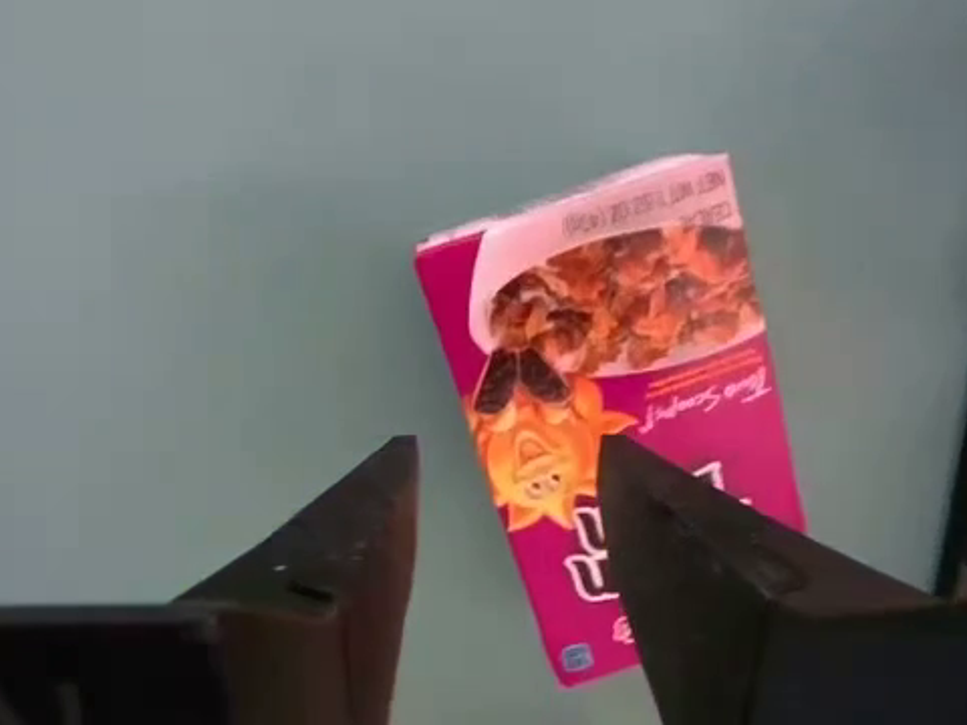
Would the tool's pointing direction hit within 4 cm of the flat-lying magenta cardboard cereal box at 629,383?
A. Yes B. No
A

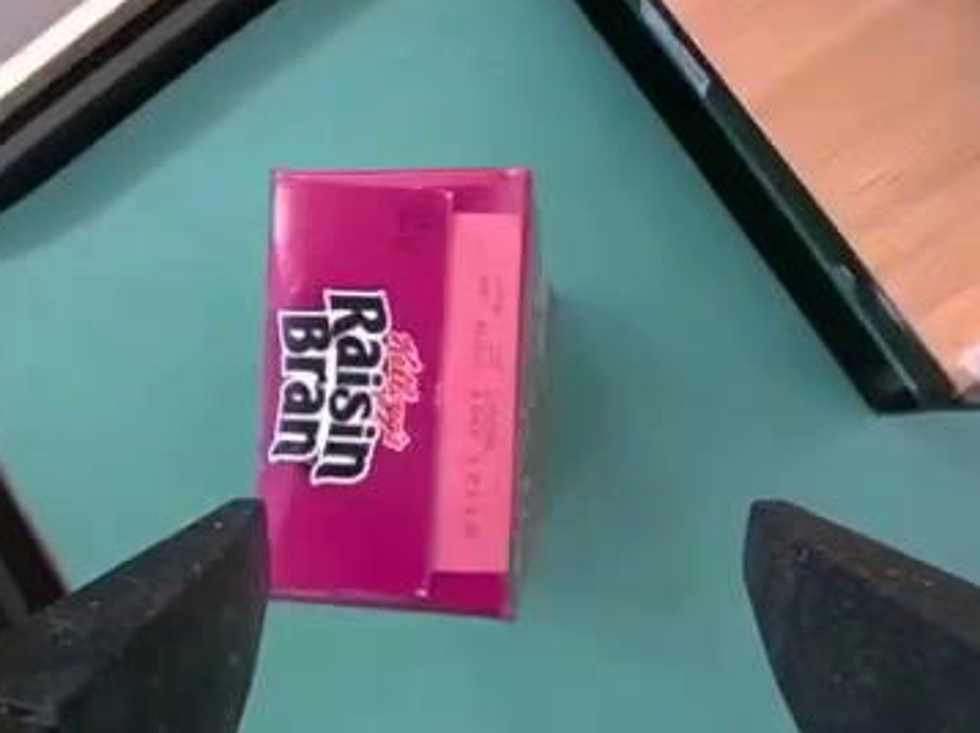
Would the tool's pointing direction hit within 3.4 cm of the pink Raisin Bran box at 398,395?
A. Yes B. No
A

